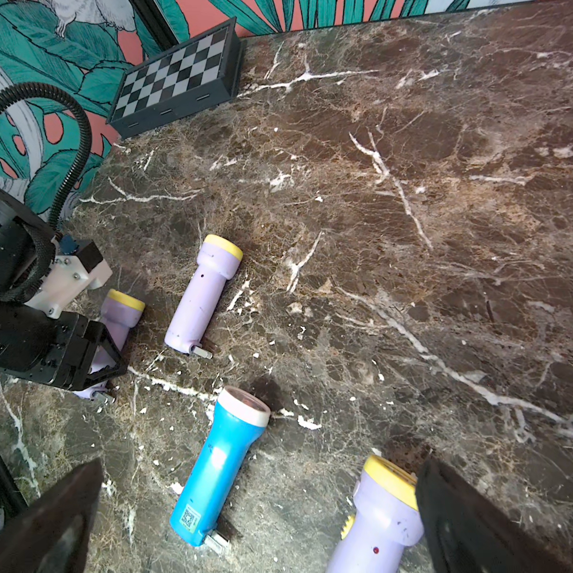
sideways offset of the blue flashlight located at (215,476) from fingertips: 1.4 inches to the left
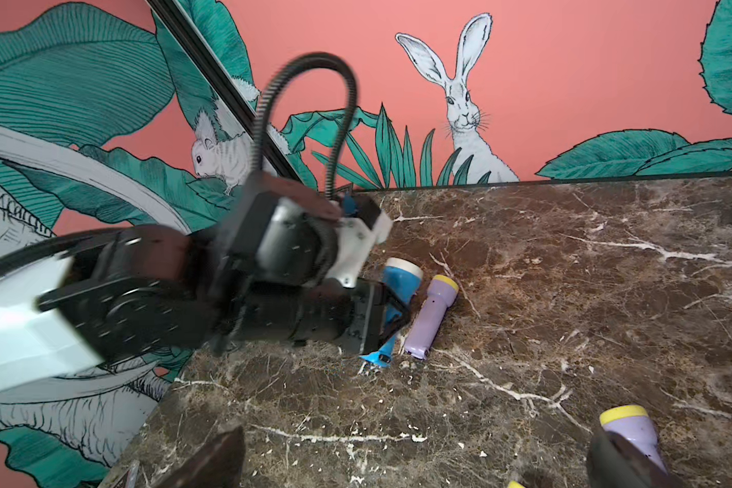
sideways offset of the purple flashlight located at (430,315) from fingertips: 0.8 inches to the right
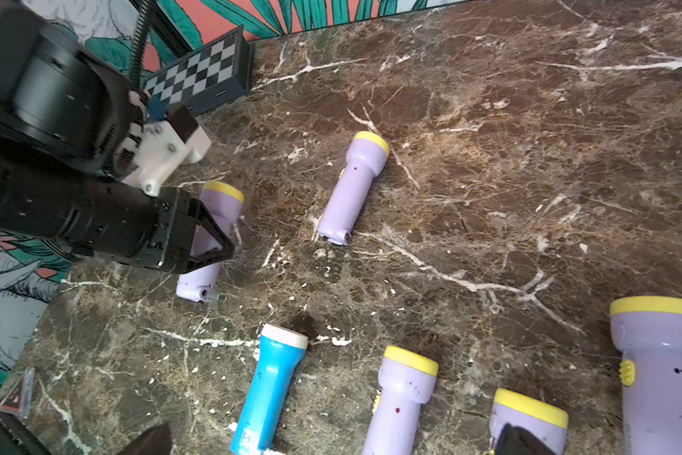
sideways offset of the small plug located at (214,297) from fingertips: 5.6 inches to the left
